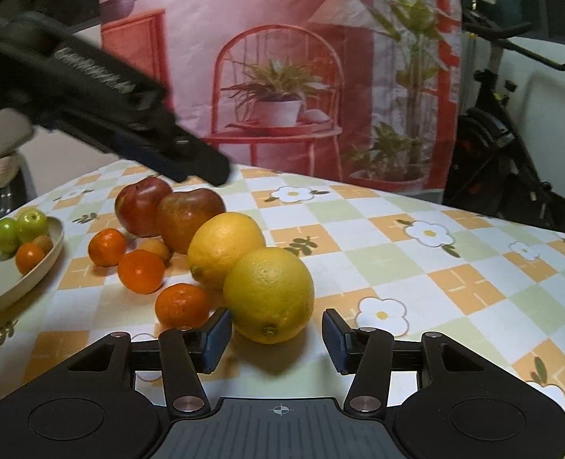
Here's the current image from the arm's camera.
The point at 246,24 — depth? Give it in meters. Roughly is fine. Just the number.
0.73

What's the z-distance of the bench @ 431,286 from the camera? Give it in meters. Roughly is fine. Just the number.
0.22

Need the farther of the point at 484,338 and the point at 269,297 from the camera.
point at 484,338

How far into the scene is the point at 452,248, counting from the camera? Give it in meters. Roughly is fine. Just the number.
0.27

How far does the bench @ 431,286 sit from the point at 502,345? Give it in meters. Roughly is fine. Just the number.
0.08

